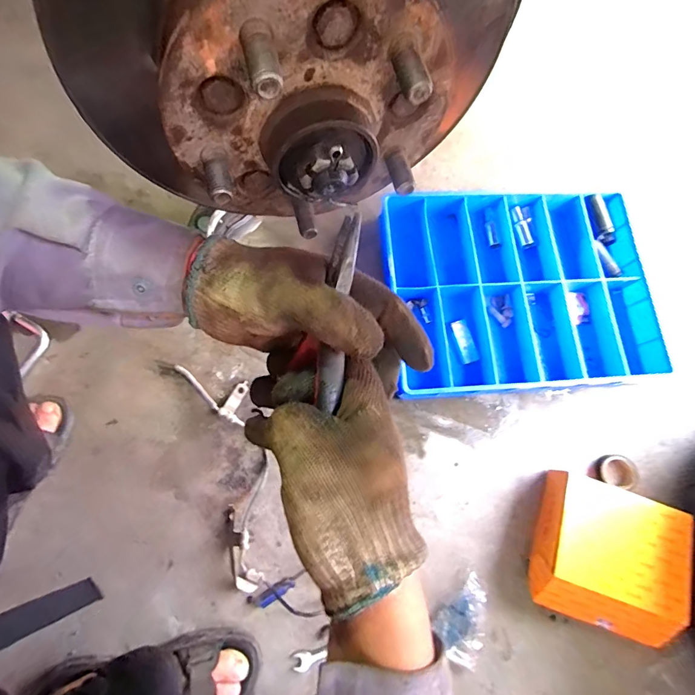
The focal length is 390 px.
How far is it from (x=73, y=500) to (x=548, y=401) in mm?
764

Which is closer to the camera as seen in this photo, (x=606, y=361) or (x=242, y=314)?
(x=242, y=314)

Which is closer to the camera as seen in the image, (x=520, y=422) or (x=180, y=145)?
(x=180, y=145)

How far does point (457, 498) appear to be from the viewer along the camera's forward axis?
611 millimetres

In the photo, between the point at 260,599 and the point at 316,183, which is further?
the point at 260,599

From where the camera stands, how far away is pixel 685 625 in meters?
0.520

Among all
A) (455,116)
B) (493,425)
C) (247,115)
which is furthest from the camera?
(493,425)

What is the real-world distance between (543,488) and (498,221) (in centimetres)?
45.2

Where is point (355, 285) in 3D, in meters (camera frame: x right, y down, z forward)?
(0.005, -0.040, 0.255)

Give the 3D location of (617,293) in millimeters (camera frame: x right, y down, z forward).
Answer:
(481, -97, 700)

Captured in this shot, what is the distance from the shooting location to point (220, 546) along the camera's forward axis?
57.7 centimetres

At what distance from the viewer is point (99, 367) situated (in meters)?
0.635

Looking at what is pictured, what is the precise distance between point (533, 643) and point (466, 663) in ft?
0.336

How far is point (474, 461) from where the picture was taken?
2.064 ft

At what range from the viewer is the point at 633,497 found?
0.576 metres

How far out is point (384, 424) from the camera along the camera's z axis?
209 mm

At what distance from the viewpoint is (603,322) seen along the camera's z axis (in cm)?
66.7

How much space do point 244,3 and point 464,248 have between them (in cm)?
61.0

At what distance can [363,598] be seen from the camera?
0.177 metres

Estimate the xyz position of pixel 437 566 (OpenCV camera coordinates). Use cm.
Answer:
(13.5, 32.8, 58.8)

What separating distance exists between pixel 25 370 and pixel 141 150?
0.544 m

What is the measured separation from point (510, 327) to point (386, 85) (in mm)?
533

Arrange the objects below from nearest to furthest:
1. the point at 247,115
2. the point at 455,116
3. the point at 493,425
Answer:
1. the point at 247,115
2. the point at 455,116
3. the point at 493,425
